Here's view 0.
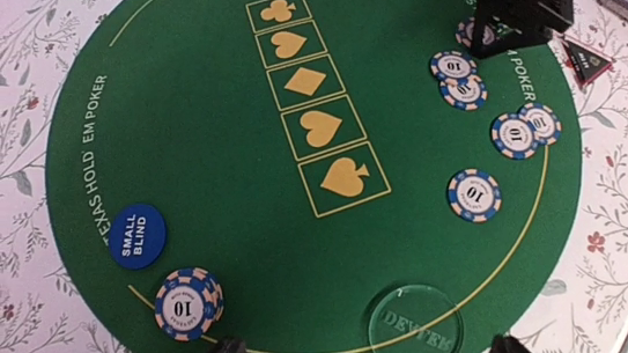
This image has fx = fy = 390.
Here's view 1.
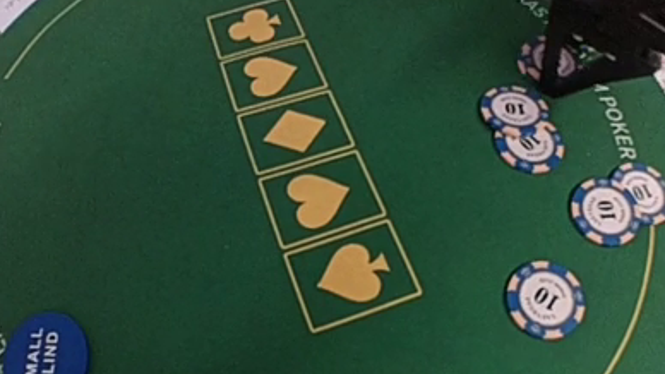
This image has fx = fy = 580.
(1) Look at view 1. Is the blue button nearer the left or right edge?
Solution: left
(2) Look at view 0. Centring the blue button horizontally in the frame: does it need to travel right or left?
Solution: right
